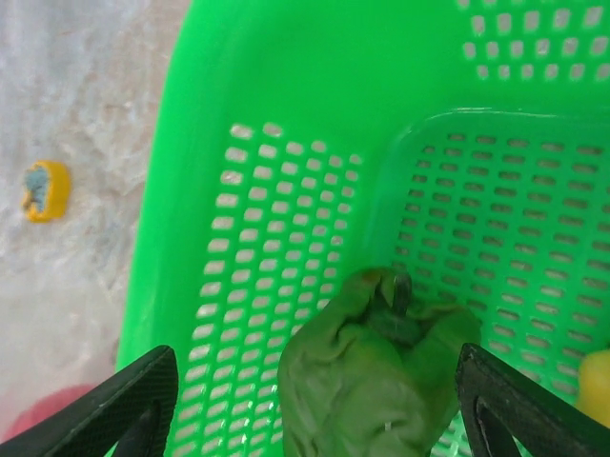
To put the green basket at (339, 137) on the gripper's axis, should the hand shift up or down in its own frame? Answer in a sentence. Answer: Move the gripper up.
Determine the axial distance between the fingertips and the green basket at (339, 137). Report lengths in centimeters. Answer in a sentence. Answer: That'd be 7.6 centimeters.
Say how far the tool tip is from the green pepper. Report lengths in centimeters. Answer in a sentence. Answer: The fingertips are 1.9 centimeters from the green pepper.
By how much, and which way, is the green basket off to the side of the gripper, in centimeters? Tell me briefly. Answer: Roughly 0.9 centimeters right for the green basket.
